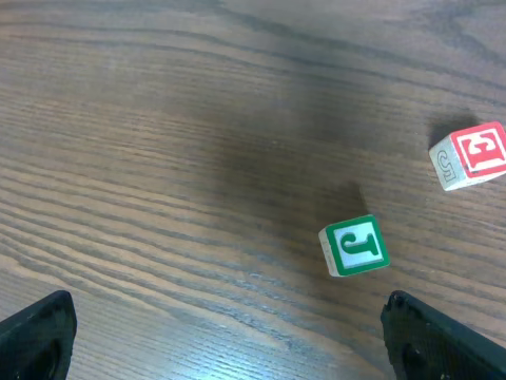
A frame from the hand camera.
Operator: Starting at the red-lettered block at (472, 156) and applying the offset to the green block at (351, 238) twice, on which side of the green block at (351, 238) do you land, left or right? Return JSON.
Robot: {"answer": "left"}
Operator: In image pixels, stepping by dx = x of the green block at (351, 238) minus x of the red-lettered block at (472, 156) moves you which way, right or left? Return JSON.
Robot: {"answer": "left"}
